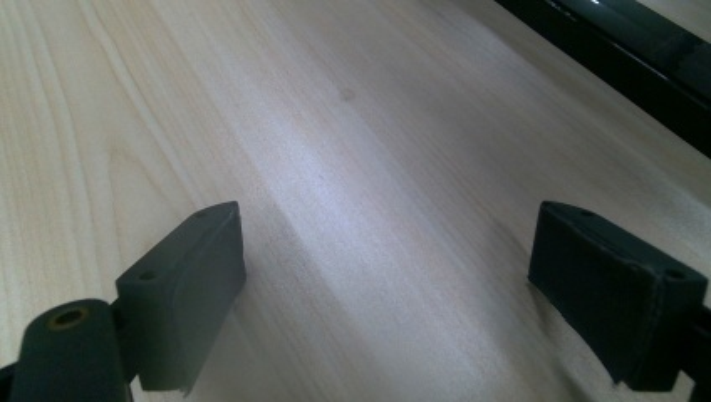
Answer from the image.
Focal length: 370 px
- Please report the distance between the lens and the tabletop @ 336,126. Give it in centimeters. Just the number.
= 12.9
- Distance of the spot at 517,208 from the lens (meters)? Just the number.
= 0.112
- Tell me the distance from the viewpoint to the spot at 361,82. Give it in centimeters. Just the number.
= 13.9
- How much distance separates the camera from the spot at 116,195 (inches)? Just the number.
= 4.6
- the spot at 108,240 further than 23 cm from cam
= No
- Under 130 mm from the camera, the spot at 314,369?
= Yes
